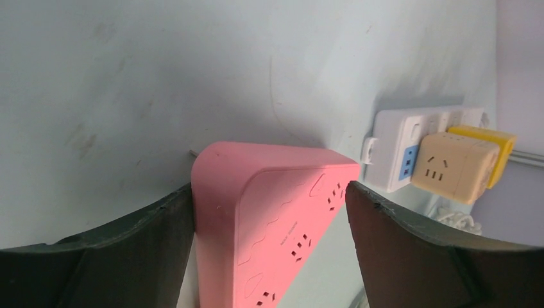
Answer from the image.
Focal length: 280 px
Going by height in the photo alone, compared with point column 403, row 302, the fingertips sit higher.
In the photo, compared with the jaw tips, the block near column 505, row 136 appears higher.
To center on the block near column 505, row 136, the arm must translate right.
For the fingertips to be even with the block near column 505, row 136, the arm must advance 13.7 centimetres.
